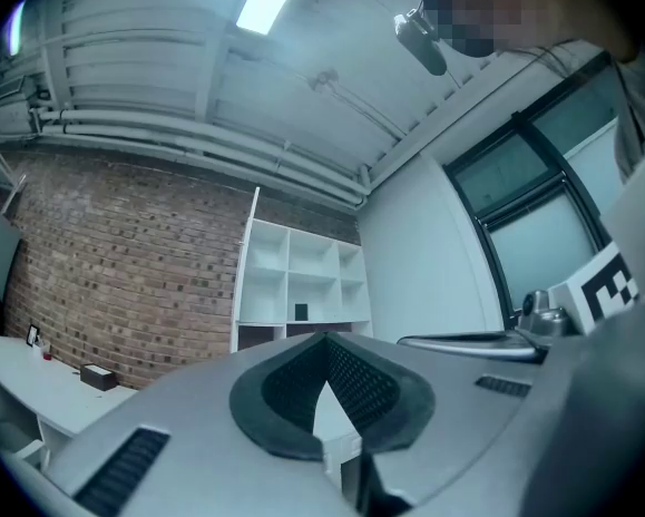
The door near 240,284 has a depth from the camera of 61 cm.
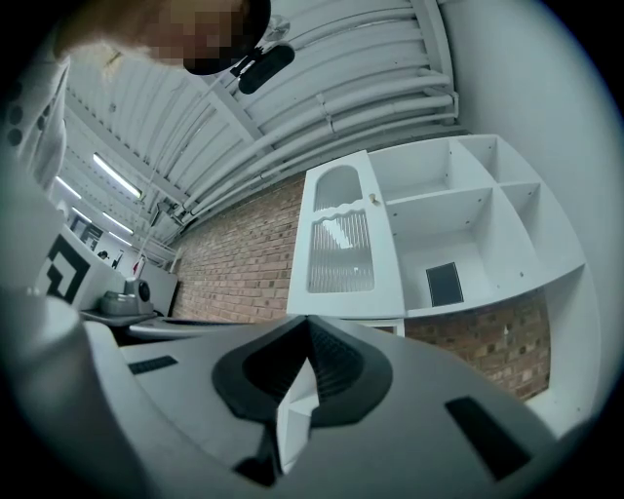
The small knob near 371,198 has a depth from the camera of 41 cm.
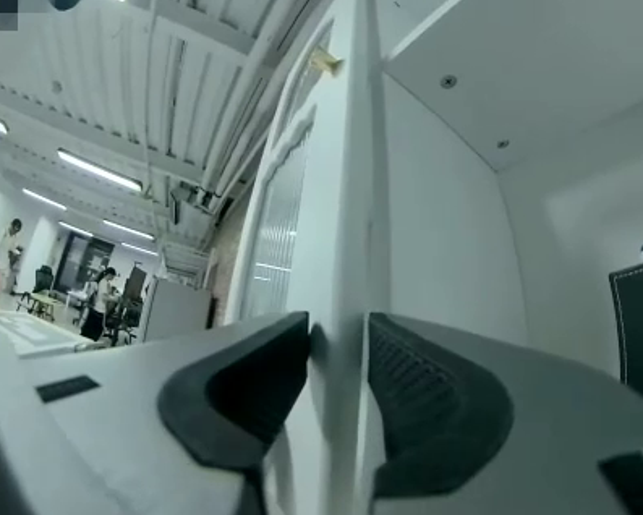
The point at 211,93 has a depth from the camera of 160 cm.
